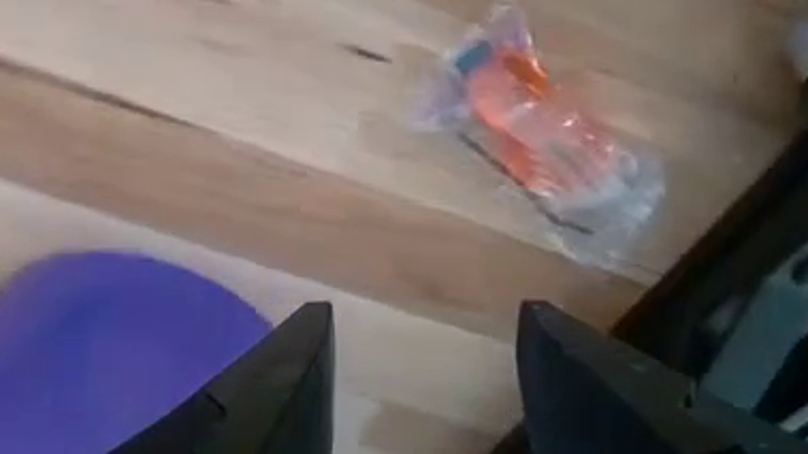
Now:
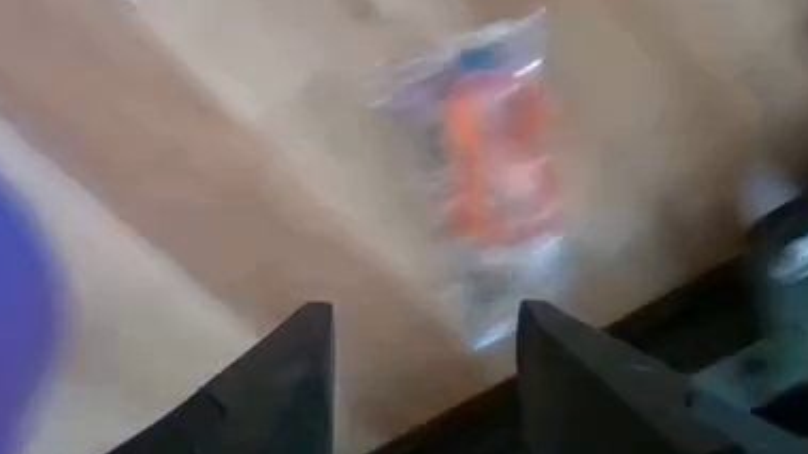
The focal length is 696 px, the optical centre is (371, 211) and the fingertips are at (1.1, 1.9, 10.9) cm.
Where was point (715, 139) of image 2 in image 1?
[739, 14]
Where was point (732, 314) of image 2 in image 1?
out of view
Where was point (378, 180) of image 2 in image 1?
[450, 174]
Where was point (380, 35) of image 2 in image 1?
[393, 65]
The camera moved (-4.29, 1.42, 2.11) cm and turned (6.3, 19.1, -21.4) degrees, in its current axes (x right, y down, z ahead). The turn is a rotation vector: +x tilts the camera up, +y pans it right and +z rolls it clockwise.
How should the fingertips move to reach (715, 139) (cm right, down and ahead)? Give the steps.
Match in image 1: (739, 14)
Lens distortion: small
Corrected for the turn = (739, 14) rotated by (-6.3, -19.1, 21.4) degrees = (505, 199)
Disparity in x = 505 − 715 = -210 px
Pixels from centre = 505 − 371 = 134 px
Depth = (focal length × move right − pixels from centre × move ahead) / disparity = (696 × (-4.29) − 134 × 2.11) / (-210) = (-2985.84 − 282.74) / (-210) = -3268.58 / (-210) = 15.6 cm
Right of the camera = (x − centre x) × depth / focal length = (715 − 371) × 15.6 / 696 = 7.7 cm
Down from the camera = (y − centre y) × depth / focal length = (139 − 211) × 15.6 / 696 = -1.6 cm
From the fingertips = (right, down, depth) − fingertips = (7.7, -1.6, 15.6) − (1.1, 1.9, 10.9) = (6.6, -3.5, 4.7) cm
Would closing now pinch that exact spot? no
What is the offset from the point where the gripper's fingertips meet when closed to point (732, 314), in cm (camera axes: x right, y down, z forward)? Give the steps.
Match in image 1: out of view, so can't triangulate
Depth by eye ≈ 16.7 cm
Right of the camera = (x − centre x) × depth / focal length = (732 − 371) × 16.7 / 696 = 8.7 cm
Down from the camera = (y − centre y) × depth / focal length = (314 − 211) × 16.7 / 696 = 2.5 cm
From the fingertips = (right, down, depth) − fingertips = (8.7, 2.5, 16.7) − (1.1, 1.9, 10.9) = (7.6, 0.6, 5.8) cm
Would closing now pinch that exact spot? no
